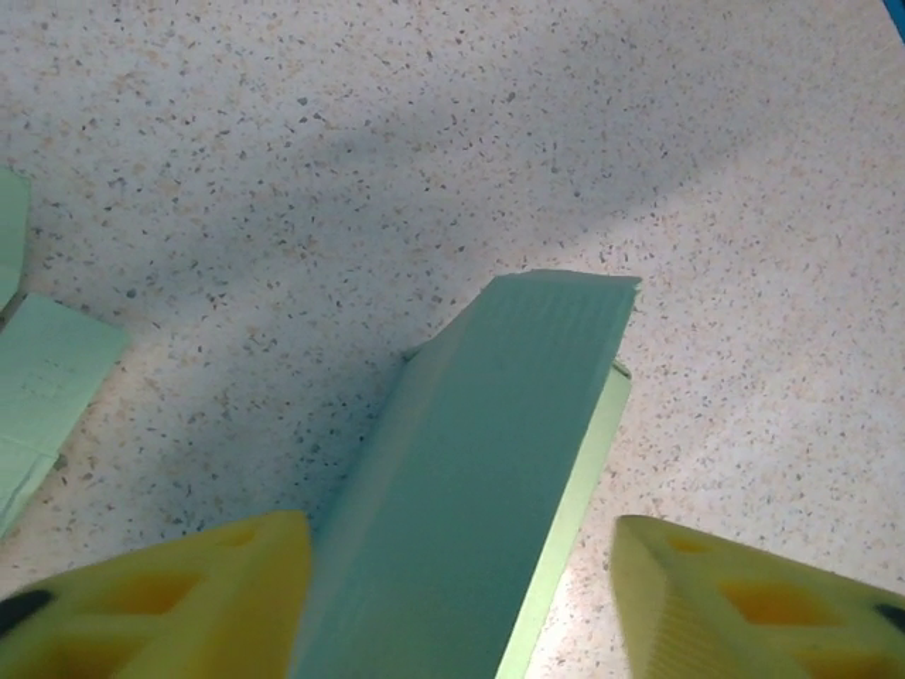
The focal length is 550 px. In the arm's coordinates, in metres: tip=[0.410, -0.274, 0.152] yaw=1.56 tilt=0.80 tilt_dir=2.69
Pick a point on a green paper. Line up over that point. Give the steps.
Green paper: pixel (14, 187)
Spot straight below the gripper: (409, 526)
Gap right in the picture ~ -0.115 m
Gap up in the picture ~ 0.108 m
Picture right, in the arm's axes = (cos(yaw), sin(yaw)) = (cos(1.56), sin(1.56)) = (0.011, 1.000)
Picture up, in the arm's axes = (-sin(yaw), cos(yaw)) = (-1.000, 0.011)
Move = gap right * picture right + gap up * picture up = -0.115 * (0.011, 1.000) + 0.108 * (-1.000, 0.011) = (-0.109, -0.114) m
Goal = tip + move = (0.410, -0.274) + (-0.109, -0.114) = (0.301, -0.388) m
Length of the move = sqrt((-0.109)**2 + (-0.114)**2) = 0.158 m
Already lined up (within 0.02 m)? 0.158 >= 0.02, so no
